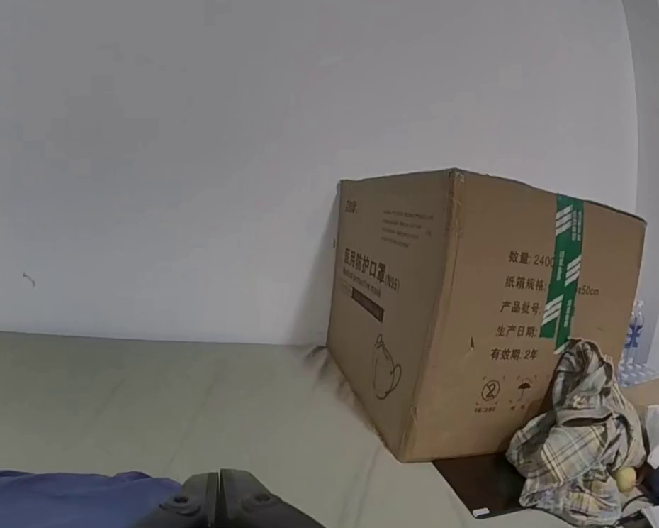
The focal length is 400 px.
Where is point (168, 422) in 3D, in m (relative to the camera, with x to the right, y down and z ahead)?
(-0.293, 0.298, 0.669)

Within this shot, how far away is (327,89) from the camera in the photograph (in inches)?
43.34

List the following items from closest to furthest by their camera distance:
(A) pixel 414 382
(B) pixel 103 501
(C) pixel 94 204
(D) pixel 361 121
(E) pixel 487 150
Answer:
1. (B) pixel 103 501
2. (A) pixel 414 382
3. (C) pixel 94 204
4. (D) pixel 361 121
5. (E) pixel 487 150

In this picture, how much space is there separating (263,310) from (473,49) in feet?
3.552

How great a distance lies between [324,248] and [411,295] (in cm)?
48.7

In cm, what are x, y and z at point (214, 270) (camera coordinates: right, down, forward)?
(-32.3, 1.7, 110.5)

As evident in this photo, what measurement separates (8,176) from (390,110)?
1152 millimetres

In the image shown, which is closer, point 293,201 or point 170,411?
point 170,411

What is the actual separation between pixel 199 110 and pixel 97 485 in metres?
0.948

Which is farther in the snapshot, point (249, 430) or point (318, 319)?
point (318, 319)

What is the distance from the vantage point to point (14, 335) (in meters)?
0.925

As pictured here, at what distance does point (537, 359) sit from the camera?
694mm

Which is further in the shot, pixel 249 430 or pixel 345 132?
pixel 345 132

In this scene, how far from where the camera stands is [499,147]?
1256 mm

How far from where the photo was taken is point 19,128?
894mm

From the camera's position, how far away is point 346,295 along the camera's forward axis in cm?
108.4

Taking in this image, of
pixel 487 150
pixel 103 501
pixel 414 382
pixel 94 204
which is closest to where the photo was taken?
pixel 103 501

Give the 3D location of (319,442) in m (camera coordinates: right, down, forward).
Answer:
(-0.007, 0.324, 0.694)

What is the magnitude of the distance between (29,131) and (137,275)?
1.811 ft

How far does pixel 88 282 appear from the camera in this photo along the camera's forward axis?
3.341 feet

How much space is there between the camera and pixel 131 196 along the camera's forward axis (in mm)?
1014

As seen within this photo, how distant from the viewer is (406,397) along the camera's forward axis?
2.270 ft

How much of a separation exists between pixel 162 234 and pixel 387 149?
69.6cm
